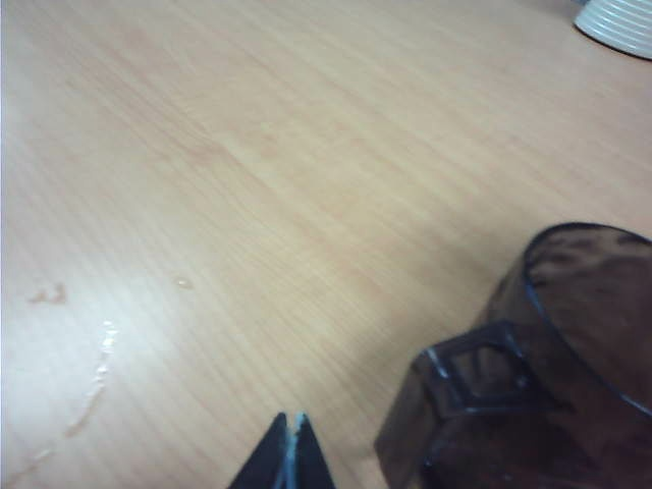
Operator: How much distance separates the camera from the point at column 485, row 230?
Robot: about 30.4 cm
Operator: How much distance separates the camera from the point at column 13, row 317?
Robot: about 18.6 cm
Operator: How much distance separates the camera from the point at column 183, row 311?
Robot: about 20.7 cm
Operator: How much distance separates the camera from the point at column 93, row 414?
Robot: about 16.7 cm
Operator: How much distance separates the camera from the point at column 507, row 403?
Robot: about 11.4 cm
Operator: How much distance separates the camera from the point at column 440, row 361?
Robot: about 11.8 cm
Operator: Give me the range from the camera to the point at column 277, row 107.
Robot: about 35.8 cm
